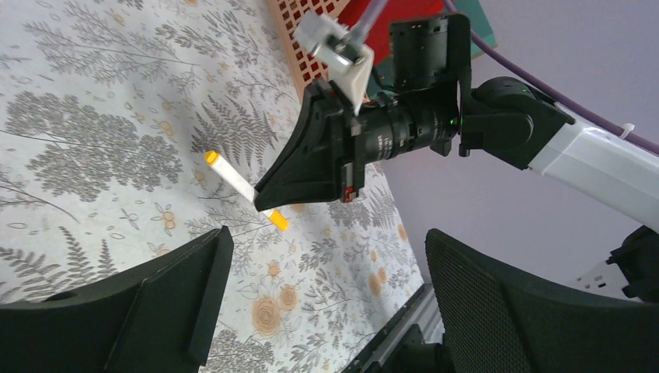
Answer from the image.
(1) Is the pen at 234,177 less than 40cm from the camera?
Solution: Yep.
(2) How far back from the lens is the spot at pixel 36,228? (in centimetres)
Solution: 22
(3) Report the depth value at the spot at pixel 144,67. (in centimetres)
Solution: 34
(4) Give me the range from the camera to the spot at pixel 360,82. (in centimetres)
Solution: 26
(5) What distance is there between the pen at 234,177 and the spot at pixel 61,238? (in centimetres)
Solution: 13
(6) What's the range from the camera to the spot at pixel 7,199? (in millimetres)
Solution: 215
